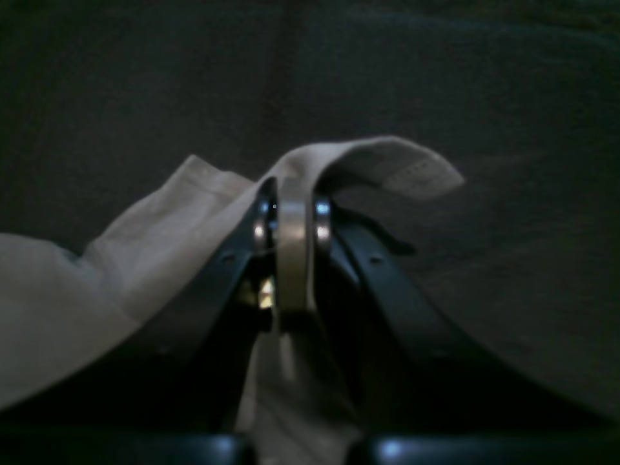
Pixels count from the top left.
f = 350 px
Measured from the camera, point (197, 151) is 220 mm away.
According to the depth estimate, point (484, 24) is 216 mm from the camera.
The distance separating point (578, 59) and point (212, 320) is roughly 251 mm.
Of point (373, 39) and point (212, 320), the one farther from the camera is point (373, 39).
